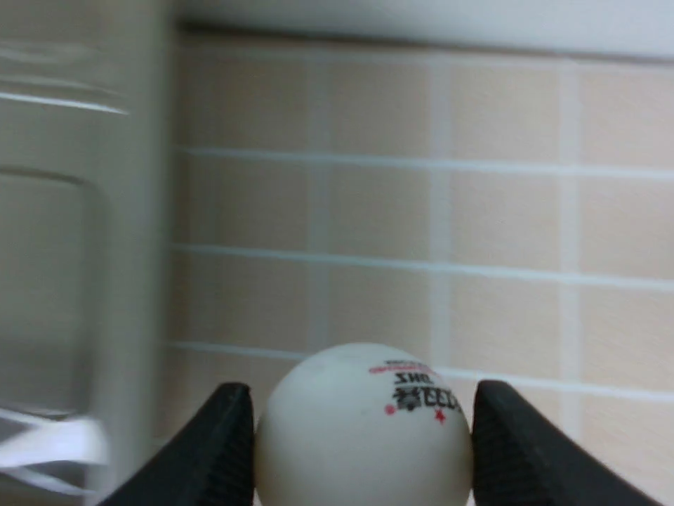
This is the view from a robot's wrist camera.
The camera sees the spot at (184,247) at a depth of 24.4 centimeters.
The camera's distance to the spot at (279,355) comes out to 23.9 centimeters.
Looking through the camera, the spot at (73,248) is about 24.4 centimeters away.
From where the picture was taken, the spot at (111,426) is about 23.8 centimeters away.
